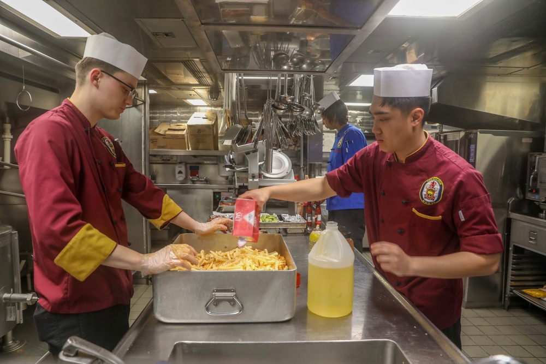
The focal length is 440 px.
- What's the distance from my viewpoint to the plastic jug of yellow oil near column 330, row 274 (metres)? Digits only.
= 1.41
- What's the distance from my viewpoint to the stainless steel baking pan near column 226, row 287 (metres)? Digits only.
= 1.33
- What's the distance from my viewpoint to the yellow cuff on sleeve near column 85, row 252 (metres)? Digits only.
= 1.34
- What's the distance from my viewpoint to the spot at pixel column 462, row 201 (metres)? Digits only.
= 1.57
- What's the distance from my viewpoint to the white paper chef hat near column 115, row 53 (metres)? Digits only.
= 1.68
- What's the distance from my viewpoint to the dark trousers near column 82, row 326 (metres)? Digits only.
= 1.59
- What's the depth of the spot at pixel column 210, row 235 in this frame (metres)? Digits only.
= 1.75
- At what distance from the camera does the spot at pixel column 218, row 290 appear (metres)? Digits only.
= 1.33
